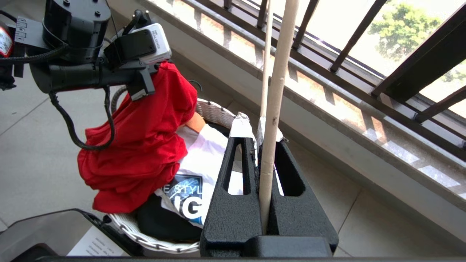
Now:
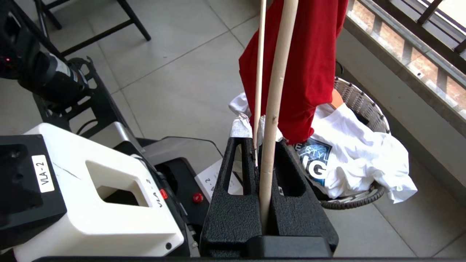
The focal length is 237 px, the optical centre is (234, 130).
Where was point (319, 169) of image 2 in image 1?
[194, 207]
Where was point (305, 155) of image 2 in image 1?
[176, 196]
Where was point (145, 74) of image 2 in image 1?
out of view
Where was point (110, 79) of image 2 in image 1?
out of view
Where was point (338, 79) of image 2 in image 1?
[196, 100]
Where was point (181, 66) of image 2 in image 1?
[39, 119]
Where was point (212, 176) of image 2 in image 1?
[85, 252]
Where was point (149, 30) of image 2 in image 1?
out of view
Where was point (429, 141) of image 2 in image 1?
[305, 130]
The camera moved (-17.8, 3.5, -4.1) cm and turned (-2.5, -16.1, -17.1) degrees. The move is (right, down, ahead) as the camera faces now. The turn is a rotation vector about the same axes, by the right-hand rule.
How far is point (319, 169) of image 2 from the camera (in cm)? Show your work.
Match in image 1: (194, 207)
Lens distortion: small
Without the rotation = (194, 207) rotated by (2.5, 16.1, 17.1) degrees = (241, 190)
Parallax in x = 241 − 319 = -78 px
Pixels from centre = 241 − 234 = 7 px
Depth = (focal length × move right − pixels from centre × move ahead) / parallax = (237 × (-17.8) − 7 × (-4.1)) / (-78) = (-4218.6 − (-28.7)) / (-78) = -4189.9 / (-78) = 53.7 cm
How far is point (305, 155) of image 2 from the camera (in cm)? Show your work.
Match in image 1: (176, 196)
Lens distortion: small
Without the rotation = (176, 196) rotated by (2.5, 16.1, 17.1) degrees = (229, 173)
Parallax in x = 229 − 305 = -76 px
Pixels from centre = 229 − 234 = -5 px
Depth = (focal length × move right − pixels from centre × move ahead) / parallax = (237 × (-17.8) − (-5) × (-4.1)) / (-76) = (-4218.6 − 20.5) / (-76) = -4239.1 / (-76) = 55.8 cm
